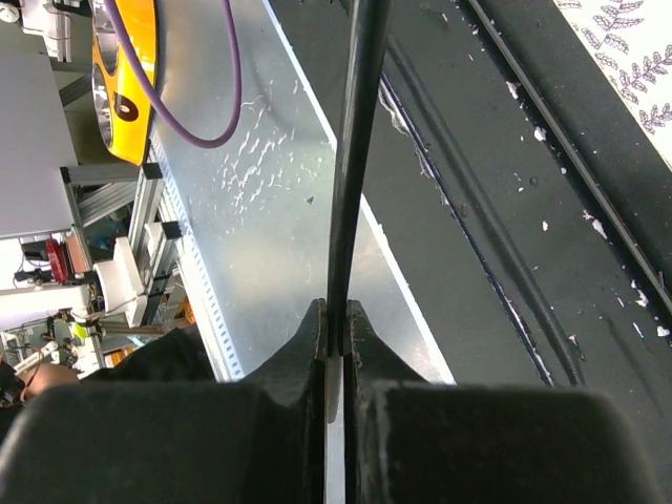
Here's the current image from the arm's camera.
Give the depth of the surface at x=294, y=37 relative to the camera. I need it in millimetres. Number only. 318
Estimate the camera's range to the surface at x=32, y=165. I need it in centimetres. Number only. 189.2
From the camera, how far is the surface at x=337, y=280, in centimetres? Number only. 12.0
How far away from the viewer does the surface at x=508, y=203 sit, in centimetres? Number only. 21.0
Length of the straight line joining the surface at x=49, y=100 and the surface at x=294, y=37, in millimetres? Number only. 2391
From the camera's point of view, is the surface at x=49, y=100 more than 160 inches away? No
